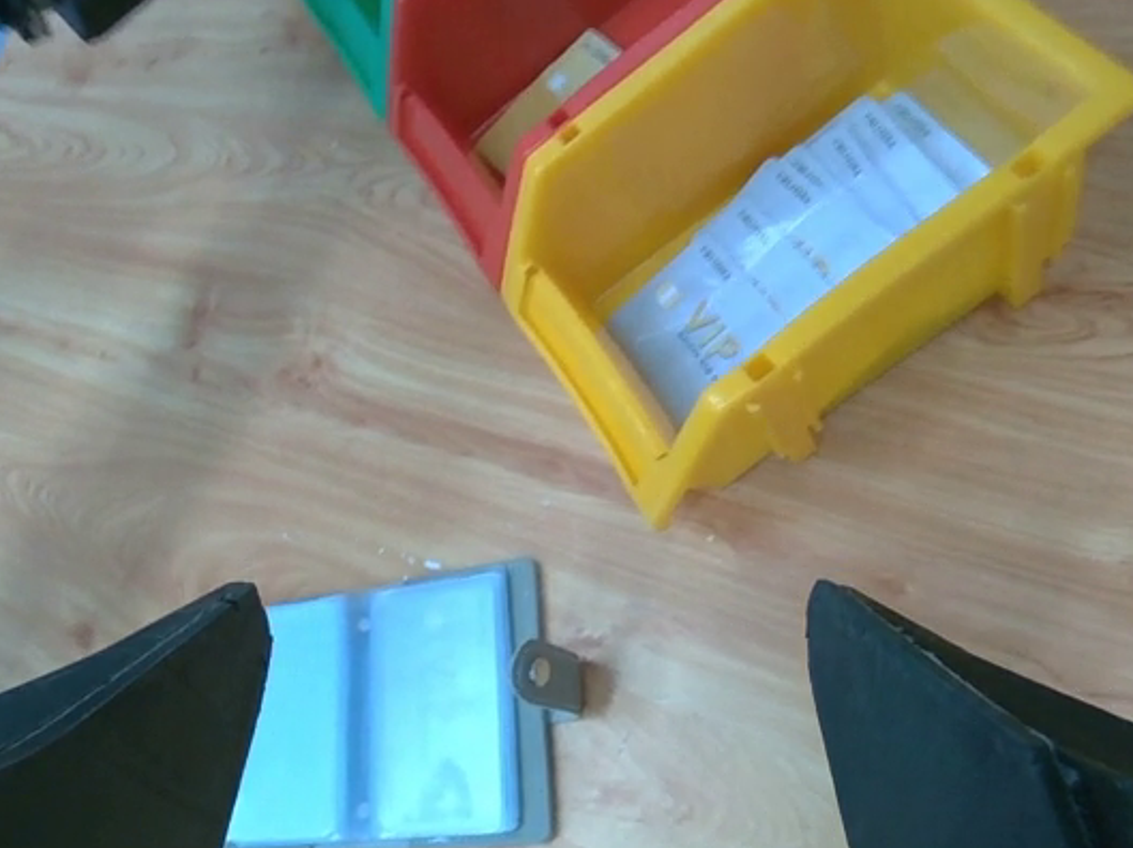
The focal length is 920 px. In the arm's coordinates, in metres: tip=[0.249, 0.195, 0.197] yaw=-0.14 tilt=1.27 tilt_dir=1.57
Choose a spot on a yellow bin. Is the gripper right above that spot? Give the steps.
Yellow bin: pixel (665, 450)
Going straight down, the gripper lands at: (746, 729)
Offset right in the image ≈ -0.010 m
Offset up in the image ≈ 0.085 m
Image right, in the arm's axes = (cos(yaw), sin(yaw)) = (cos(-0.14), sin(-0.14)) = (0.990, -0.140)
Image up, in the arm's axes = (-sin(yaw), cos(yaw)) = (0.140, 0.990)
Move = offset right × image right + offset up × image up = -0.010 × (0.990, -0.140) + 0.085 × (0.140, 0.990) = (0.002, 0.086) m
Goal = tip + move = (0.249, 0.195) + (0.002, 0.086) = (0.251, 0.281) m
Distance to move = √(0.002² + 0.086²) = 0.086 m
Lined up (within 0.02 m)? 0.086 ≥ 0.02, so no
